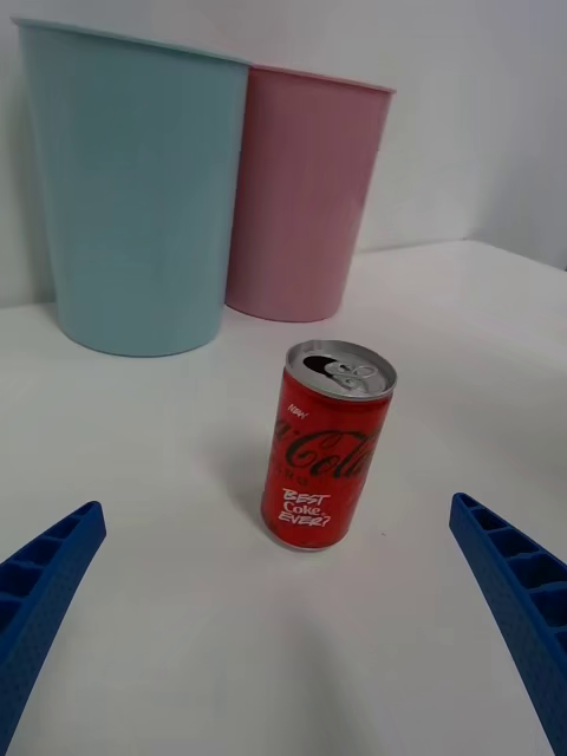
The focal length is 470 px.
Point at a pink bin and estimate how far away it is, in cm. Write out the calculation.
Pixel: (304, 196)
Opposite edges: (278, 320), (321, 76)
Size in the image = √((321 - 278)² + (320 - 76)²) = 248 px
Real size ≈ 21.6 cm
Distance from the camera = focal length · real size / size in the image = 470 · 21.6 / 248 = 40.9 cm
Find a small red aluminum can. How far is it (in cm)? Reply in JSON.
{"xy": [325, 449], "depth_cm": 21.0}
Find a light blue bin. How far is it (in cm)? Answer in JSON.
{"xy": [126, 196], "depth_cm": 31.9}
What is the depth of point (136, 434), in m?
0.310
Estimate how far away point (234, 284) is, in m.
0.478
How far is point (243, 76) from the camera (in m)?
0.327
